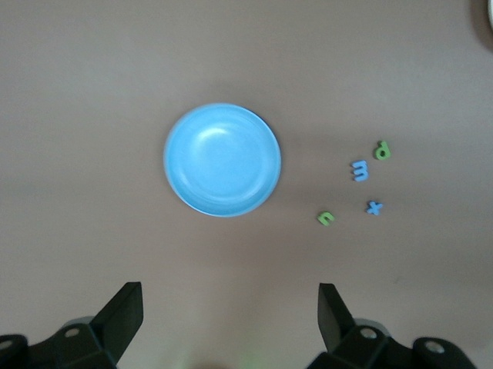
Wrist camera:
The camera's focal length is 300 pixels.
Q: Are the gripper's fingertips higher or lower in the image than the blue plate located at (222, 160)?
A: Lower
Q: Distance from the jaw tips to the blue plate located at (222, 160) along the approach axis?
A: 38.4 cm
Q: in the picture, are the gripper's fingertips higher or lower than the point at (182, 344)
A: Higher
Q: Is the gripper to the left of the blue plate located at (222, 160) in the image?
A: No
